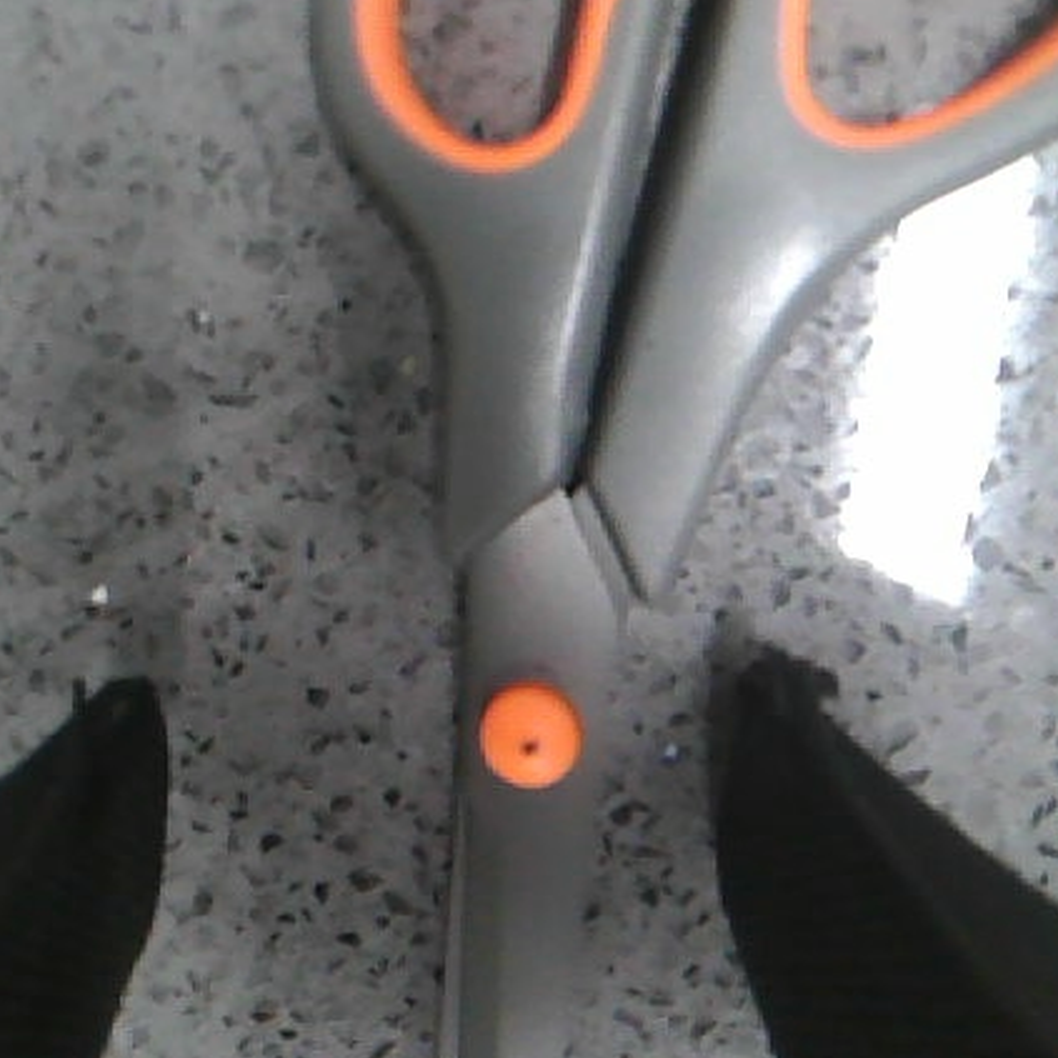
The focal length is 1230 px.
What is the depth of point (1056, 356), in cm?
12.1
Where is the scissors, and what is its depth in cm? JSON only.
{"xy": [634, 251], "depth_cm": 11.8}
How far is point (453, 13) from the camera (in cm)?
12.6
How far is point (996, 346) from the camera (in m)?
0.122
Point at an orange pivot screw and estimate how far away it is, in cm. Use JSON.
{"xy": [534, 731], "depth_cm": 12.1}
